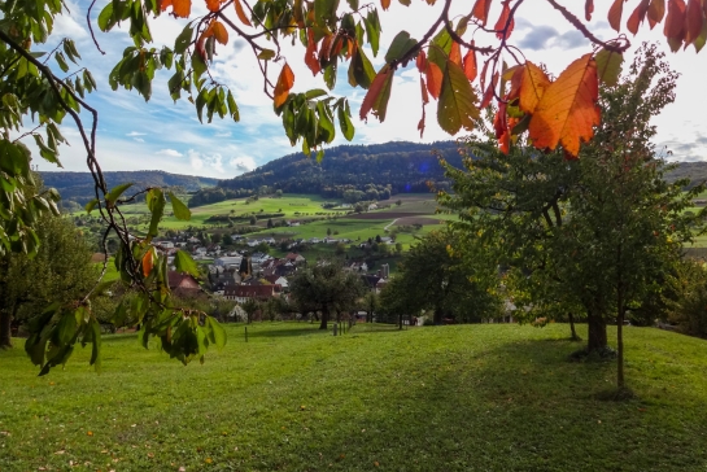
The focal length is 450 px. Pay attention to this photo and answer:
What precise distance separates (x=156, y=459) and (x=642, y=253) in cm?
889

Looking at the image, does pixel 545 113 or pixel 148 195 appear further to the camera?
pixel 148 195

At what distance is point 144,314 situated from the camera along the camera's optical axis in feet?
5.66

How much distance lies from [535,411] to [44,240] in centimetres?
1958

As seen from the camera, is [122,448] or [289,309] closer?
[122,448]

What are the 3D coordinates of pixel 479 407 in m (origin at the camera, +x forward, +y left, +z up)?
(8.52, -2.35, -3.22)

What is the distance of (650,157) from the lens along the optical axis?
9523mm

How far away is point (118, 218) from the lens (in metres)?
1.70

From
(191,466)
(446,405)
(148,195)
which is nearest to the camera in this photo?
(148,195)

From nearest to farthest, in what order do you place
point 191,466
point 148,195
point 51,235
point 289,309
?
1. point 148,195
2. point 191,466
3. point 51,235
4. point 289,309

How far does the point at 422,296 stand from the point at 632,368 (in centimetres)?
2165

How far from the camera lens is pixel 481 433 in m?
7.17

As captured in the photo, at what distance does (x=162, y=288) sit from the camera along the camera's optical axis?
1.73 m

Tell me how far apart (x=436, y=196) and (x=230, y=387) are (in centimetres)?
780

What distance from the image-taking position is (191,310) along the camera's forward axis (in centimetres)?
175

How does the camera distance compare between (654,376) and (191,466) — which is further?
(654,376)

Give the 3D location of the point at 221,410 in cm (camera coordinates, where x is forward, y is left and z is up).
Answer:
(888, 261, -344)

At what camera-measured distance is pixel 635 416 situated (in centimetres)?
762

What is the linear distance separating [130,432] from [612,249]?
9.24m

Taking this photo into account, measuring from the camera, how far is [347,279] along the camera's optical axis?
34.7 metres

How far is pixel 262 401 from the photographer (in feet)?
31.2

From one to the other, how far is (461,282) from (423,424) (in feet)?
84.3

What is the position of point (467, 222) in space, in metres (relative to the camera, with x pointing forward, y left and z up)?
(13.85, -3.45, 0.41)
